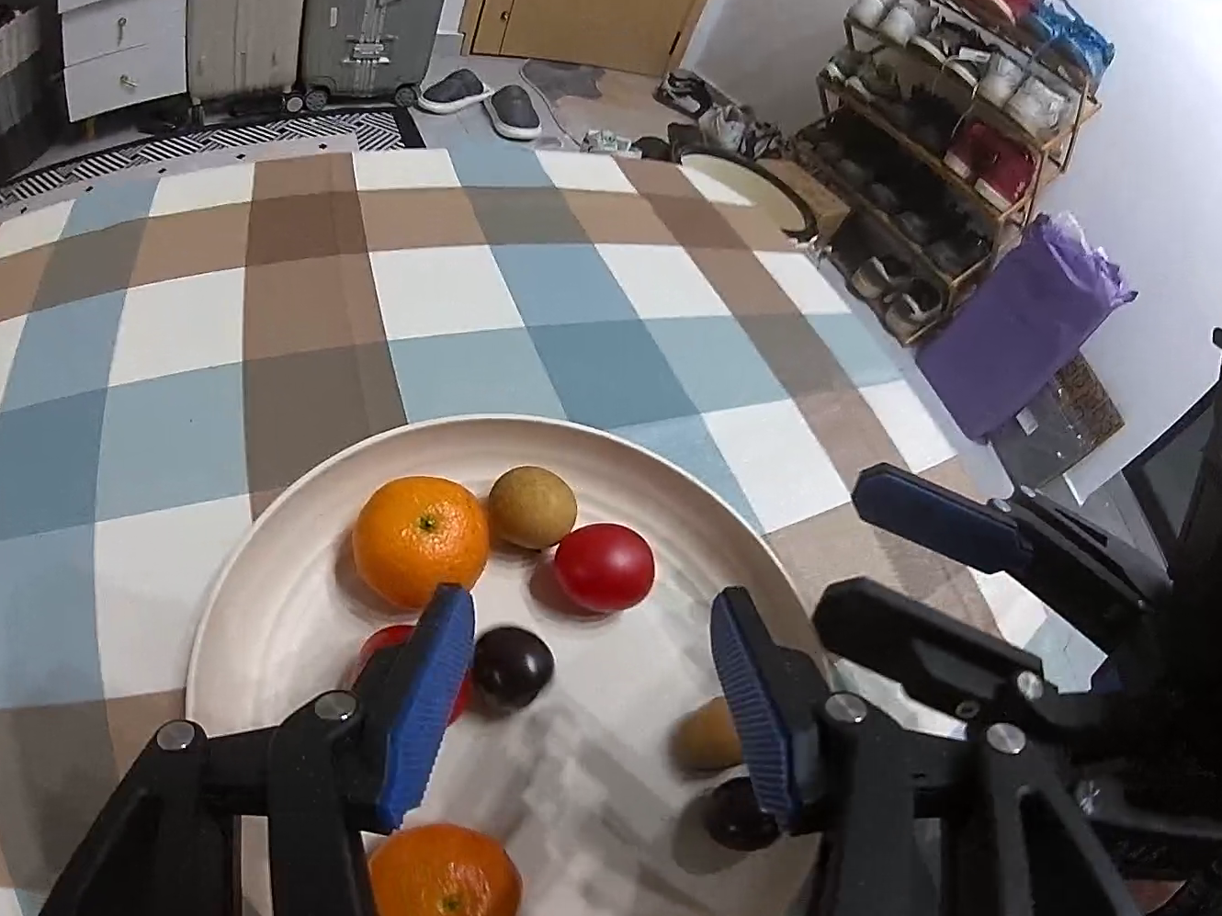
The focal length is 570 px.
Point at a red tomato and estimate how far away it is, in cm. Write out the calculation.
Location: (605, 569)
Endpoints: (555, 584), (652, 552)
Apparent span = sqrt((652 - 555)**2 + (584 - 552)**2) = 102 px
Real span ~ 3.2 cm
Depth = focal length * real span / apparent span = 570 * 3.2 / 102 = 17.9 cm
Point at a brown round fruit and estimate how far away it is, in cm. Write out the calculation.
Location: (532, 506)
Endpoints: (525, 550), (539, 466)
Apparent span = sqrt((539 - 525)**2 + (550 - 466)**2) = 85 px
Real span ~ 2.7 cm
Depth = focal length * real span / apparent span = 570 * 2.7 / 85 = 18.1 cm
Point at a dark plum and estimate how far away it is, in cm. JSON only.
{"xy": [514, 670], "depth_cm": 14.5}
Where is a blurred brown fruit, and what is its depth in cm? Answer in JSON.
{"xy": [707, 734], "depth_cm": 15.9}
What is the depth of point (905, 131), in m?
1.12
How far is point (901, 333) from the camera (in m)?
1.31
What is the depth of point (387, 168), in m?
0.31
